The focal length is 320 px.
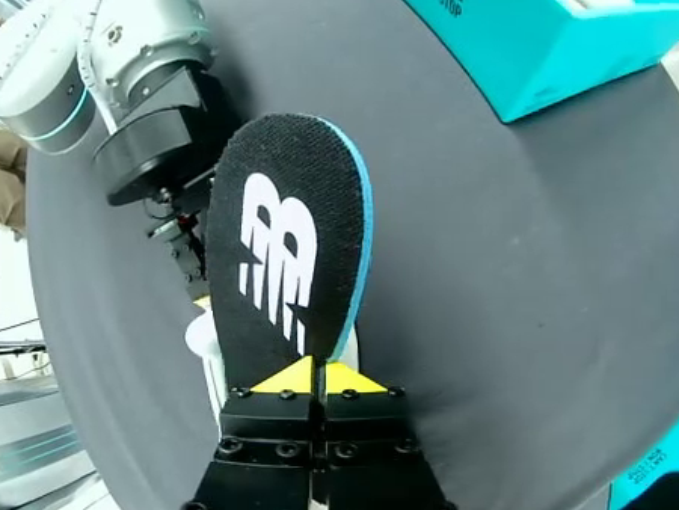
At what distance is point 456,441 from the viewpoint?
0.720 ft

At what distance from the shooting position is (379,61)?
0.247m

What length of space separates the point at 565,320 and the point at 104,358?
474 millimetres

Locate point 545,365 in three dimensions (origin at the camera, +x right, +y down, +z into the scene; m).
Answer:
(0.170, 0.092, 0.210)

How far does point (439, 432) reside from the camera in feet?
0.731

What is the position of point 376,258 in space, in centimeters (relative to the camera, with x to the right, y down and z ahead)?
(2.8, 0.3, 24.0)

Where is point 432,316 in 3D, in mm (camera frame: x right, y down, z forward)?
(70, 46, 230)

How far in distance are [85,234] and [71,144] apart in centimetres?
12.2

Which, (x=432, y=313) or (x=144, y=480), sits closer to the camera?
(x=432, y=313)

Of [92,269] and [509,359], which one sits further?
[92,269]

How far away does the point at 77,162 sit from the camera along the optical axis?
1.032 ft

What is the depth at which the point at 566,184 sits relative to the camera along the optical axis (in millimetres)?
213

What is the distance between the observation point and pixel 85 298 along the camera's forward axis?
11.70 inches

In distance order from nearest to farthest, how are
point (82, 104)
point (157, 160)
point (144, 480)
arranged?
point (157, 160) < point (82, 104) < point (144, 480)

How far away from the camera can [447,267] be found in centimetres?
23.0

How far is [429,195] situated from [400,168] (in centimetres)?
3.1

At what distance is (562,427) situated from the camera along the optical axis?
7.91 inches

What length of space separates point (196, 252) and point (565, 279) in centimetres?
29.1

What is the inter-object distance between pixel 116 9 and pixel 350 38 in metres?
0.211

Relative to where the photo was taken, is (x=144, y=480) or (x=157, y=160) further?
(x=144, y=480)

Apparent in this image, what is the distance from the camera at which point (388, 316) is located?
0.236 m

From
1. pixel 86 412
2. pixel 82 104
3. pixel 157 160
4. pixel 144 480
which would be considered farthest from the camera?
pixel 86 412

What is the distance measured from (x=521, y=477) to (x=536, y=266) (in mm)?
198
